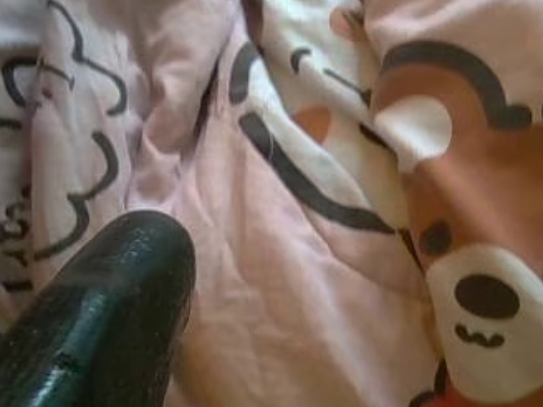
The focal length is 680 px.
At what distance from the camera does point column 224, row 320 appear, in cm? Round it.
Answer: ~25 cm
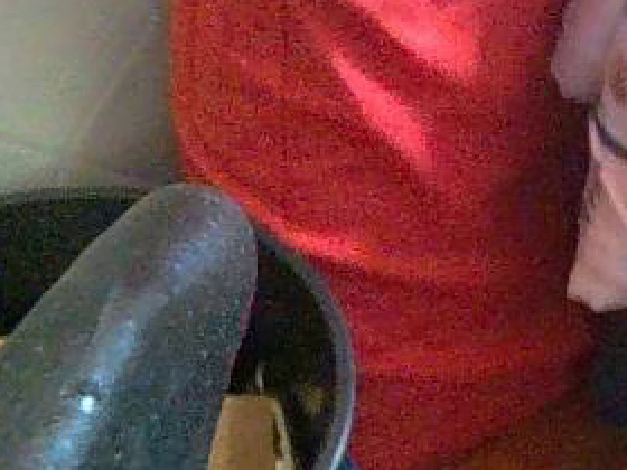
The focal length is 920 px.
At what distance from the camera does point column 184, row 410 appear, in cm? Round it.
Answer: ~8 cm
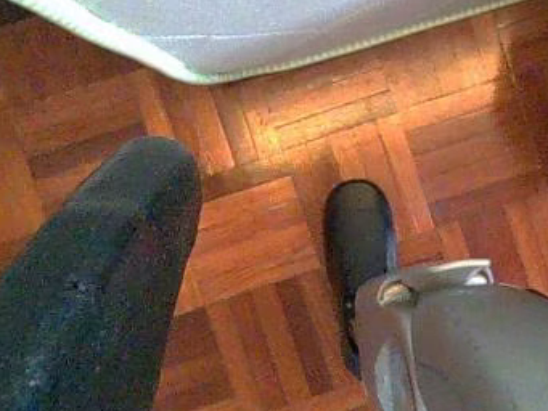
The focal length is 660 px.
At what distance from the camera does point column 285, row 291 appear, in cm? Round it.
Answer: ~67 cm
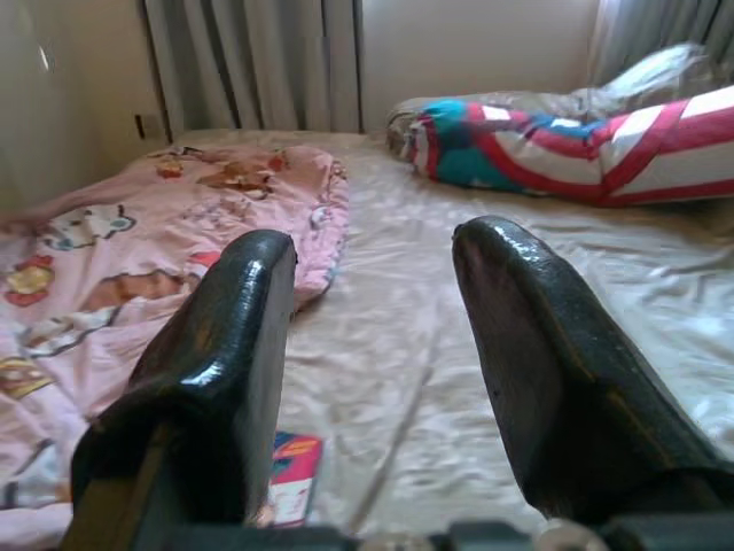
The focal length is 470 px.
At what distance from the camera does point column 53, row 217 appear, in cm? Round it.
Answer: ~92 cm
